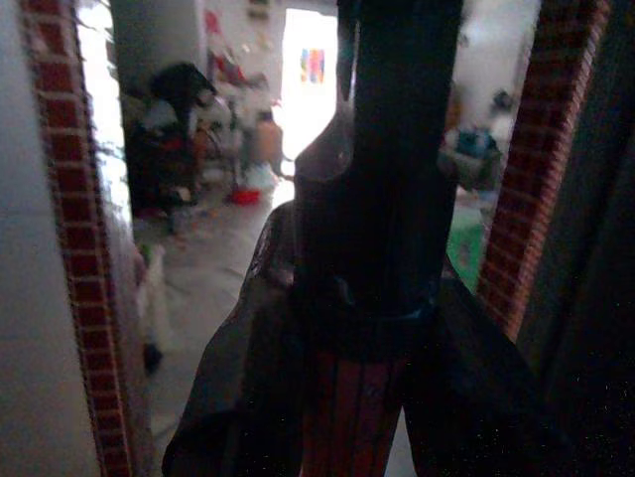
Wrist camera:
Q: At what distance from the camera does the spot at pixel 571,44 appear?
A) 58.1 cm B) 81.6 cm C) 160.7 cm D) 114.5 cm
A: B
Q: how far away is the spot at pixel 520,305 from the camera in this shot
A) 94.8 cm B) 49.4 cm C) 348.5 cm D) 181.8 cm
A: A
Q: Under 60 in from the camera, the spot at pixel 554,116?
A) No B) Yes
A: B
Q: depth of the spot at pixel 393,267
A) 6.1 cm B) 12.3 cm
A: A
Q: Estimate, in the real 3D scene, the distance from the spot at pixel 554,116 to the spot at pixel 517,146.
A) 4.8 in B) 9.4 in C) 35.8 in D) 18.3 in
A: A
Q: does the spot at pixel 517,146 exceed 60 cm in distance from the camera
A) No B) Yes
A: B
